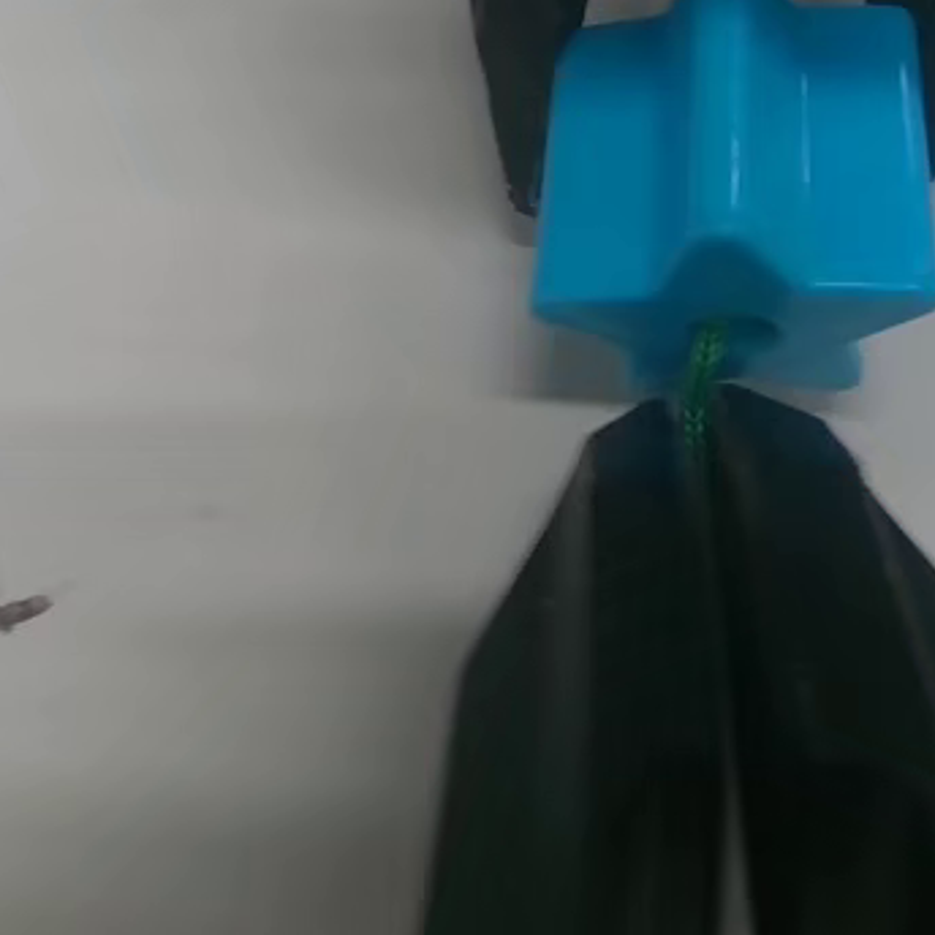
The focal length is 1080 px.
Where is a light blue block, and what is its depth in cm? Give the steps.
Position in the image: (740, 164)
Edges: (547, 163), (928, 163)
Size in pixels = 928 - 547 = 381 px
Physical size ≈ 3.1 cm
Depth = focal length * physical size / size in pixels = 1080 * 3.1 / 381 = 8.8 cm
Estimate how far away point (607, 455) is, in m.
0.086
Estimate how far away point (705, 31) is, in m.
0.085
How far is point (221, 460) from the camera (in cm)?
10.2
